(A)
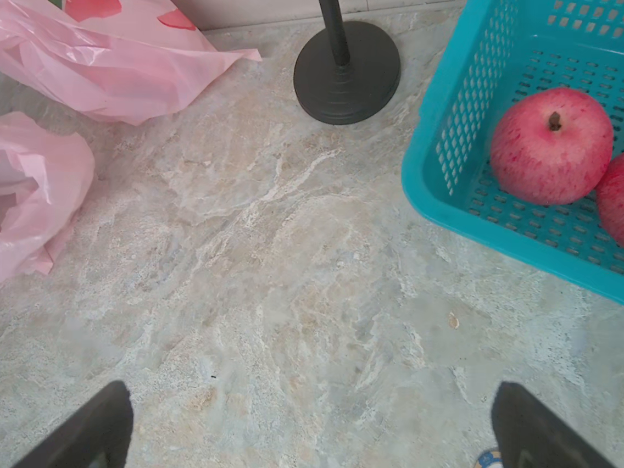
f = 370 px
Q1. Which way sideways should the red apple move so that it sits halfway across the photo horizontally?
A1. left

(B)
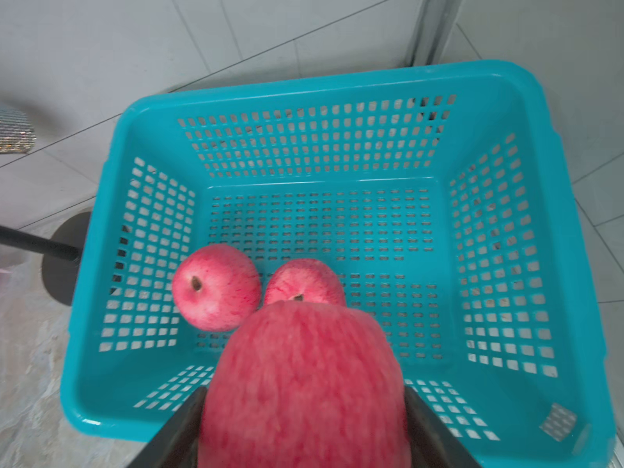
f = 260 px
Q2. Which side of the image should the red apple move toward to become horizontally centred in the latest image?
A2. right

